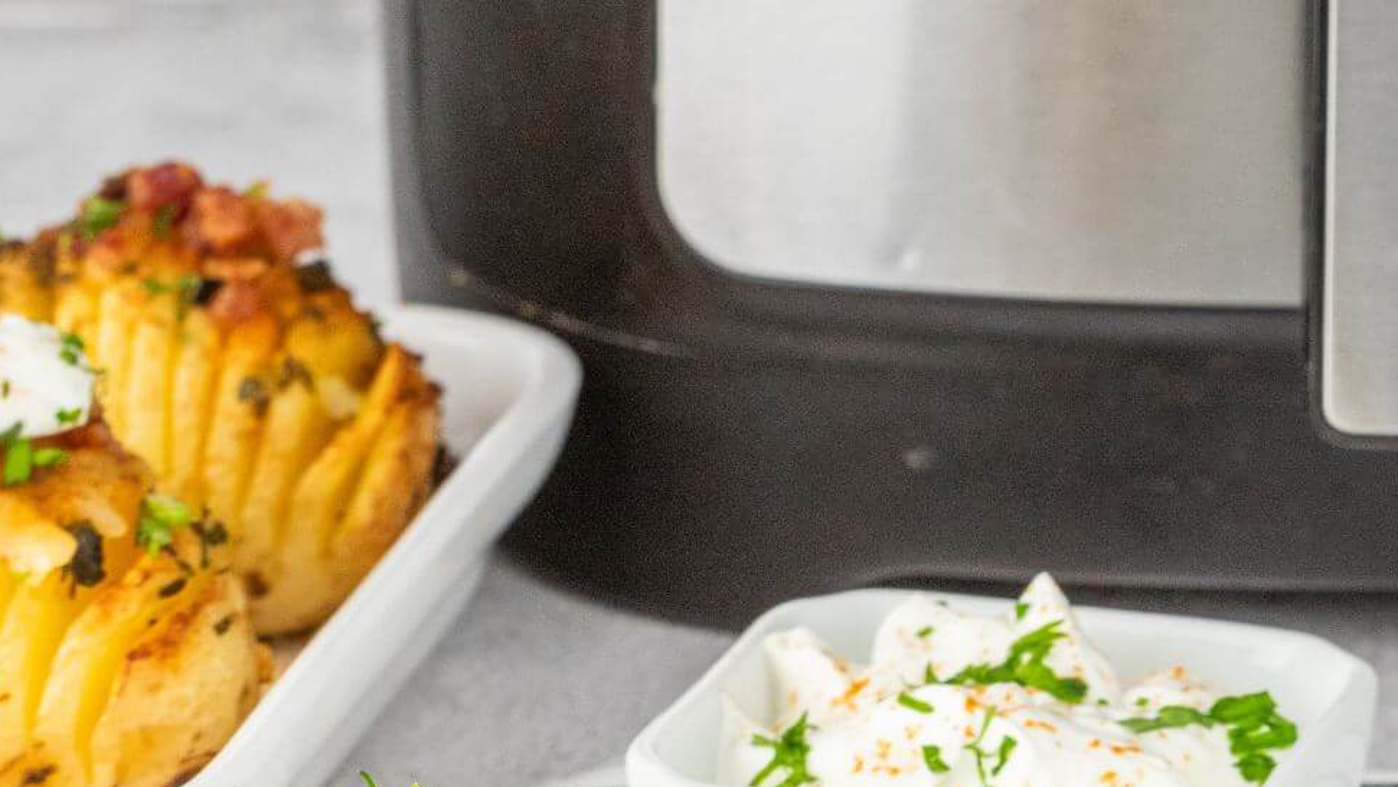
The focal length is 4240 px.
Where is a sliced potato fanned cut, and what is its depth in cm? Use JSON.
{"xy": [225, 372], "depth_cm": 68.6}
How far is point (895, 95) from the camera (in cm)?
64.6
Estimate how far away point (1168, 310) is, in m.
0.65
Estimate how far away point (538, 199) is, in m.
0.70
